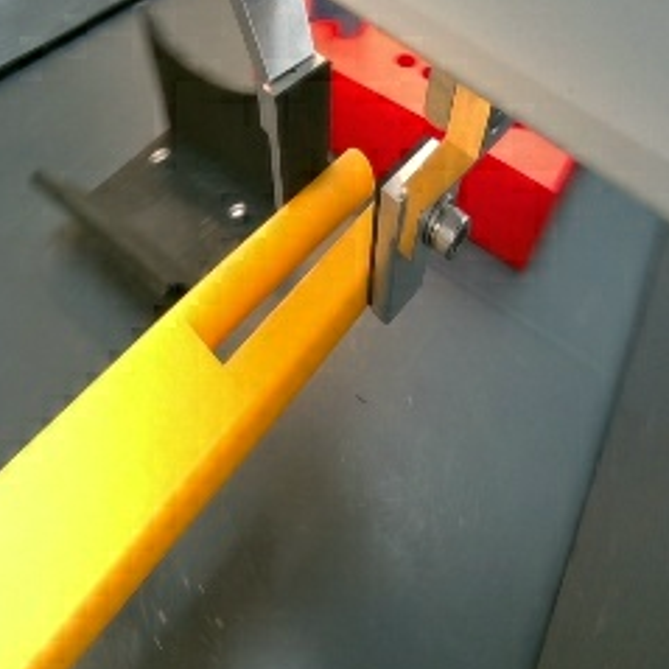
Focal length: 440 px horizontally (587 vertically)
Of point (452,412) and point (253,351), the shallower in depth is point (253,351).
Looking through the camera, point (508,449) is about 222 millimeters away.
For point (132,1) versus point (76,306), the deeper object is point (132,1).
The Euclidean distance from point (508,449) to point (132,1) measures 475 millimeters.
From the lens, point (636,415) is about 214 millimeters away.
